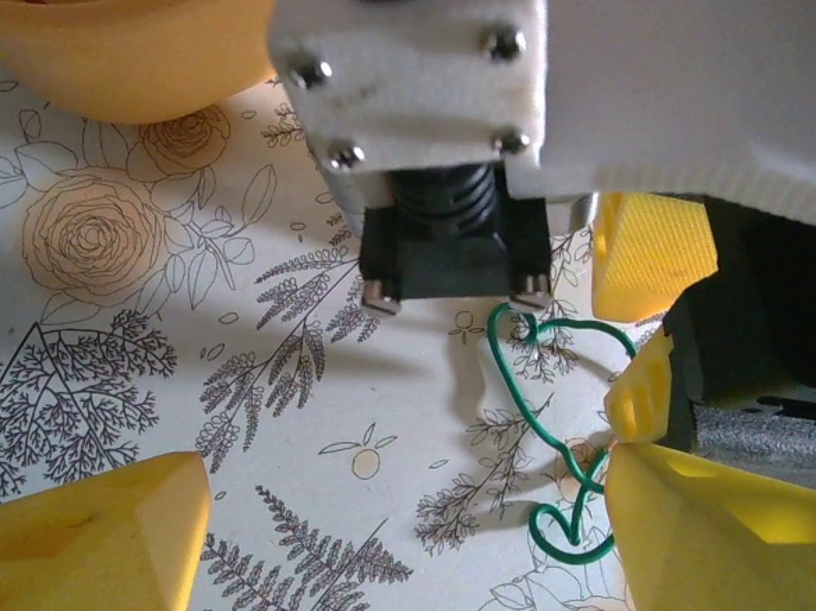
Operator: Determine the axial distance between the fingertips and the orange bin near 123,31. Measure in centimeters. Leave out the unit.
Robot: 4.8
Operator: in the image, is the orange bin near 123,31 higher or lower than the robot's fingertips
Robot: higher
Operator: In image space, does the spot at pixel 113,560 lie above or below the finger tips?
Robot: below
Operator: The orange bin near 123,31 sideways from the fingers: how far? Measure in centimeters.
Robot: left by 5.6
